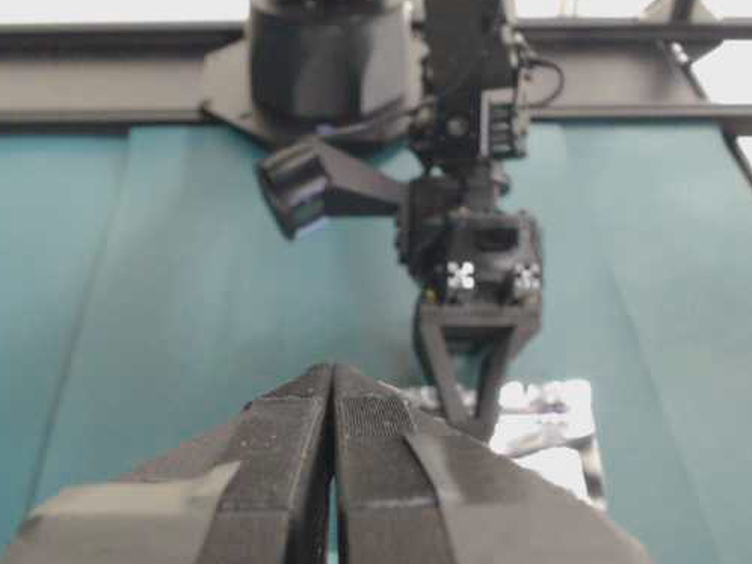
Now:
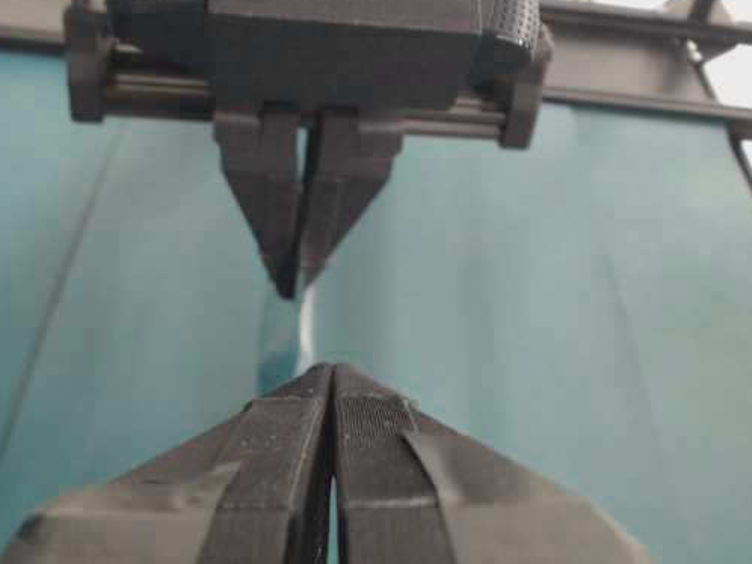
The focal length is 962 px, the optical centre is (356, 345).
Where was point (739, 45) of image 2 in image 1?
[725, 42]
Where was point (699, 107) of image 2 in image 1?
[690, 109]
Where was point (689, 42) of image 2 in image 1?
[674, 45]
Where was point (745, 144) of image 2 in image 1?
[741, 140]
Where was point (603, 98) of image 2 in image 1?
[592, 111]
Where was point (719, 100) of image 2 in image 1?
[710, 99]
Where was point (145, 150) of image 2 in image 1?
[141, 216]
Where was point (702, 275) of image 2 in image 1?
[709, 279]
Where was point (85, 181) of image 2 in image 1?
[84, 255]
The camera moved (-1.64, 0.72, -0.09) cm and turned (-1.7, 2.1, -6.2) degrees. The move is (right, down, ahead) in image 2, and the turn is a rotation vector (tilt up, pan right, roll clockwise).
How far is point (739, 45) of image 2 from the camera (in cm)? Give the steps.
Match in image 1: (725, 42)
Lens distortion: small
Without the rotation = (725, 42) rotated by (1.7, -2.1, 6.2) degrees = (720, 55)
Parallax in x = 720 − 739 = -19 px
Pixels from centre = 720 − 356 = 364 px
Depth = (focal length × move right − pixels from centre × move ahead) ÷ parallax = (962 × (-1.64) − 364 × (-0.09)) ÷ (-19) = (-1577.68 − (-32.76)) ÷ (-19) = -1544.92 ÷ (-19) = 81.3 cm
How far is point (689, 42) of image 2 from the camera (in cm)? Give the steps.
Match in image 1: (674, 45)
Lens distortion: small
Without the rotation = (674, 45) rotated by (1.7, -2.1, 6.2) degrees = (670, 52)
Parallax in x = 670 − 689 = -19 px
Pixels from centre = 670 − 356 = 314 px
Depth = (focal length × move right − pixels from centre × move ahead) ÷ parallax = (962 × (-1.64) − 314 × (-0.09)) ÷ (-19) = (-1577.68 − (-28.26)) ÷ (-19) = -1549.42 ÷ (-19) = 81.5 cm
